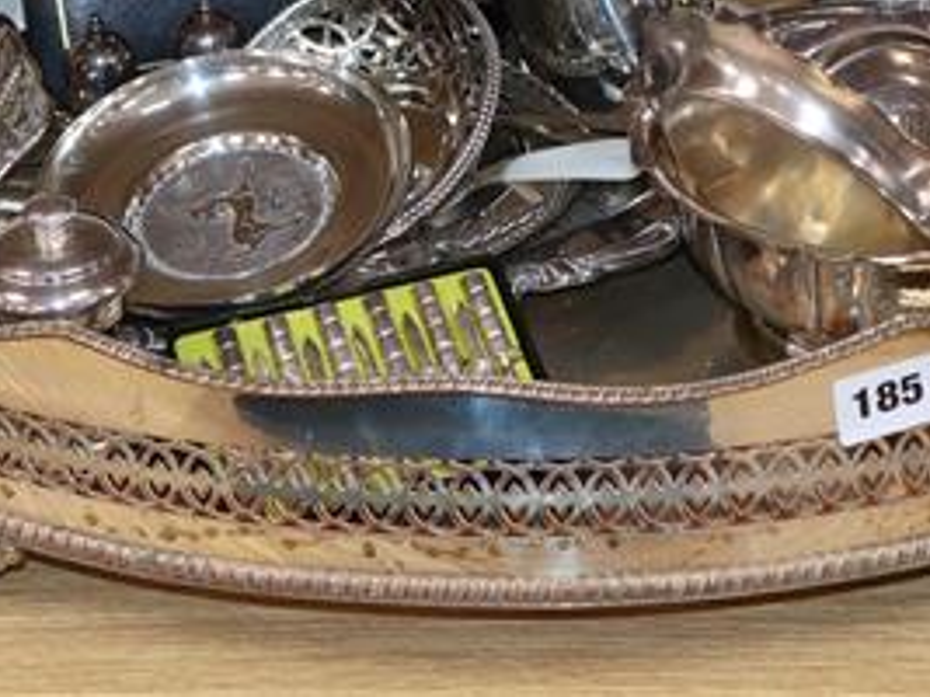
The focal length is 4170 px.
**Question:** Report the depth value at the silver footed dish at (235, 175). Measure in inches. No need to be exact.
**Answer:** 58 in

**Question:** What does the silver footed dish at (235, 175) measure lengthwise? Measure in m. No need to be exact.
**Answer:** 0.13 m

